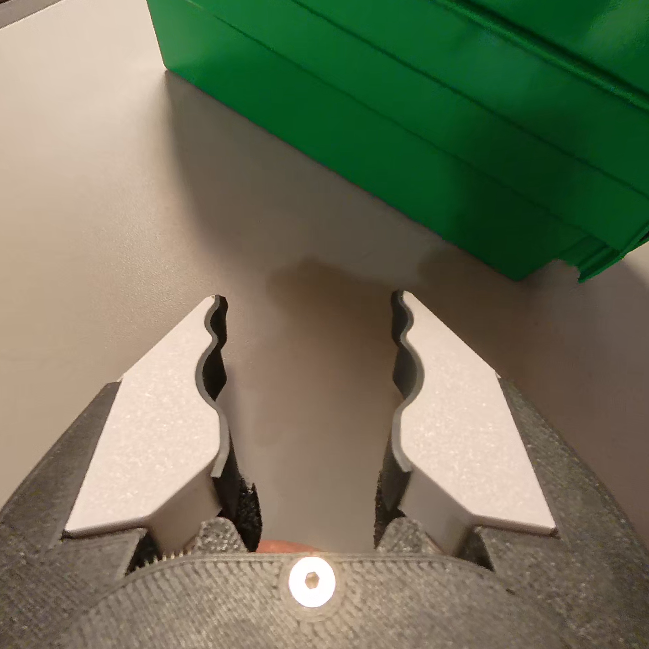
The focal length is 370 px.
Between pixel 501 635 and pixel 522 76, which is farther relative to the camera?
pixel 522 76

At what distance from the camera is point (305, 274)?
0.638 ft

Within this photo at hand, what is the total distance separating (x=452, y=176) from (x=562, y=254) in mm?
66

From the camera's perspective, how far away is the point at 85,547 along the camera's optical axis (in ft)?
0.183

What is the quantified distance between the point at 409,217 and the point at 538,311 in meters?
0.093

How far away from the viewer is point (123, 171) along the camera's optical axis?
0.200 metres

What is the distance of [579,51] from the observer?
0.126 meters

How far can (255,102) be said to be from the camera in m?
0.220

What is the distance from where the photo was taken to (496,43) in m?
0.136

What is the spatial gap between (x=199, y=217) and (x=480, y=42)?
0.144m

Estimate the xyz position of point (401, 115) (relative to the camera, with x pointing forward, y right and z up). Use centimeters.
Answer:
(17.5, 3.5, 9.8)

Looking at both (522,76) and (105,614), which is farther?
(522,76)

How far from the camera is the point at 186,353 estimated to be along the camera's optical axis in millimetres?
98

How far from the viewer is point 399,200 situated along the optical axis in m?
0.215

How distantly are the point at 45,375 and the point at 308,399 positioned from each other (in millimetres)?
109

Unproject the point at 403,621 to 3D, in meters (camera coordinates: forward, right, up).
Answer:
(0.046, 0.010, -0.038)

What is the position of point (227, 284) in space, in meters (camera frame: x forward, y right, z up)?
(0.183, -0.049, 0.020)

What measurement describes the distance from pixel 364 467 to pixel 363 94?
0.563 feet

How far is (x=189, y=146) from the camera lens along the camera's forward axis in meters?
0.218

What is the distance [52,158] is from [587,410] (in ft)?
1.020
